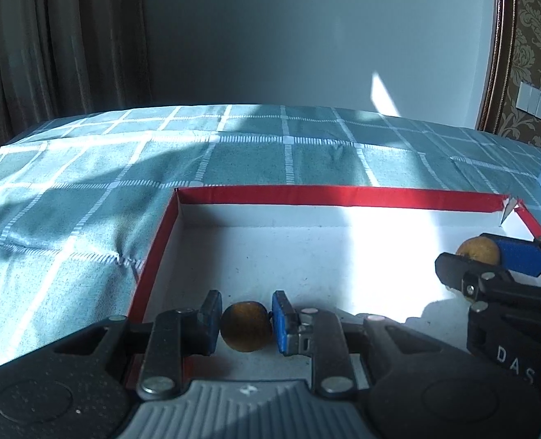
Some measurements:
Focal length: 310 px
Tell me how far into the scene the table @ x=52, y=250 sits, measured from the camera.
It's 204mm away.
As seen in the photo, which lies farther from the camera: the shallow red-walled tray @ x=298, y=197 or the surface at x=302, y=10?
The surface at x=302, y=10 sits farther back.
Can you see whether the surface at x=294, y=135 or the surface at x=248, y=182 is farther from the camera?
The surface at x=294, y=135, it's more distant.
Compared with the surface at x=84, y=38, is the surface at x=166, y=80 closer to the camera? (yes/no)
no
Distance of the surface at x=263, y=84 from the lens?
That's 1017mm.
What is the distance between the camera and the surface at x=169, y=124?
About 422mm.
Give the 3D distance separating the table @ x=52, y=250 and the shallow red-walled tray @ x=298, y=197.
It's about 206mm.
